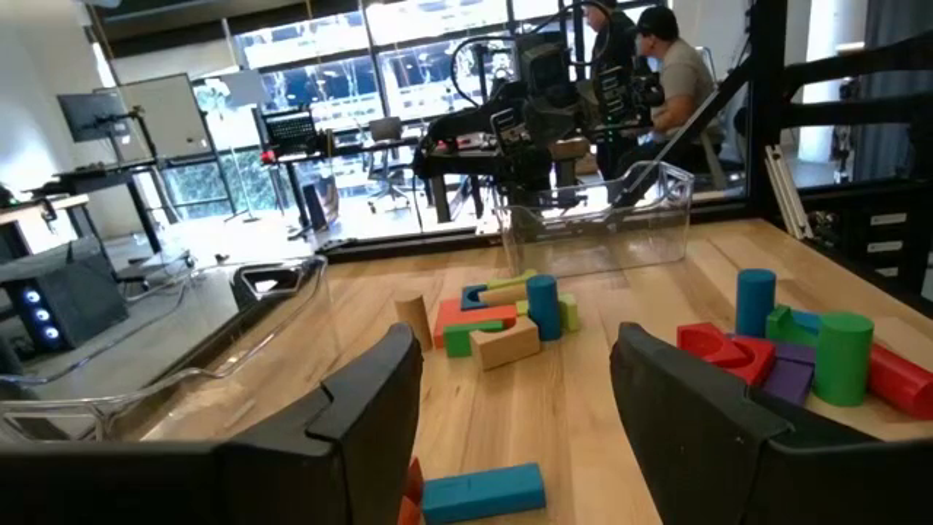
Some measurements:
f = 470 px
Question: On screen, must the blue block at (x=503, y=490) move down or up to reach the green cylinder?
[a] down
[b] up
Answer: b

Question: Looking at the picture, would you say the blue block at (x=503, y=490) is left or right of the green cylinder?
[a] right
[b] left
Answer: b

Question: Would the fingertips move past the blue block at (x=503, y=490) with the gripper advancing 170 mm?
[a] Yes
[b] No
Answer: a

